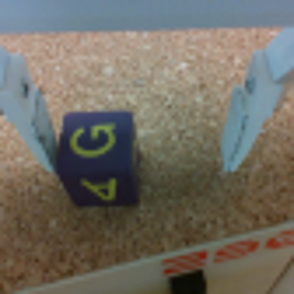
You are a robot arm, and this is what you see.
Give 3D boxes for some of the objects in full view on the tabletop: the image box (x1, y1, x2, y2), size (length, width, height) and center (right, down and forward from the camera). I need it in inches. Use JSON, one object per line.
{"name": "purple letter cube", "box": [56, 112, 140, 206], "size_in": [1.4, 1.3, 1.4], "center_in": [-0.8, 0.3, 7.2]}

